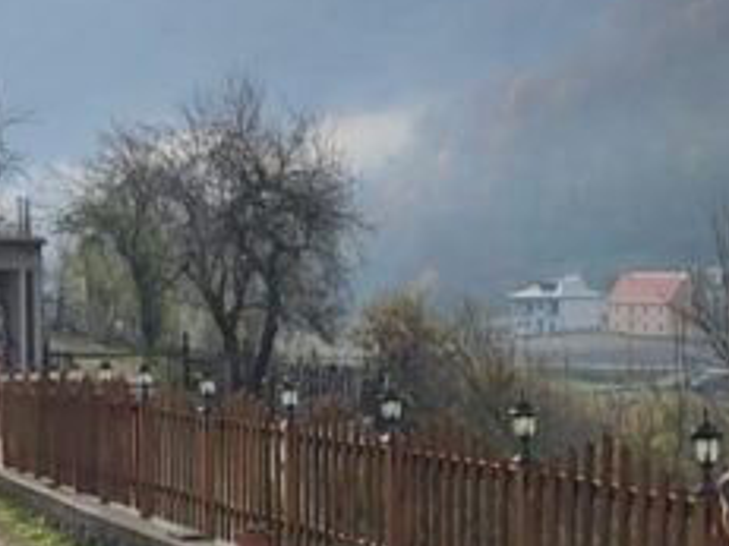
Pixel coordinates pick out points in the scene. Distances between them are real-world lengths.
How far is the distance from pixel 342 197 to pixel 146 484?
100 ft

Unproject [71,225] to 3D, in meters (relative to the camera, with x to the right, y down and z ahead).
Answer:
(-7.76, -1.25, 49.40)

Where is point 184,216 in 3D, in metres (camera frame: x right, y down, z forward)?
(-4.42, -1.39, 45.97)

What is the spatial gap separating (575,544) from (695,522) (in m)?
1.04

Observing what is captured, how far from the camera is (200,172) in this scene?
46.1m

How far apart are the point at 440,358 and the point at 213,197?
440 inches

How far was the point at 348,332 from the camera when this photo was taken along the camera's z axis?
137 ft

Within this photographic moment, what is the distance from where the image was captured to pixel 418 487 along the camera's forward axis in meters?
10.8

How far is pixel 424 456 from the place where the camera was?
1079 cm

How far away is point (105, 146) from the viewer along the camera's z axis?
166ft

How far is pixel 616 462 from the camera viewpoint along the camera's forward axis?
8.80 meters

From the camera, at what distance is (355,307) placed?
144 feet

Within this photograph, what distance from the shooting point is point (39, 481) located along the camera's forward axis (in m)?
19.9

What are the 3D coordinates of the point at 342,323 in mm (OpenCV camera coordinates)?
(-530, 1191, 44182)

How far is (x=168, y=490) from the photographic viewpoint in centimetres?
1536

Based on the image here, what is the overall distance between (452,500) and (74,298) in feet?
167
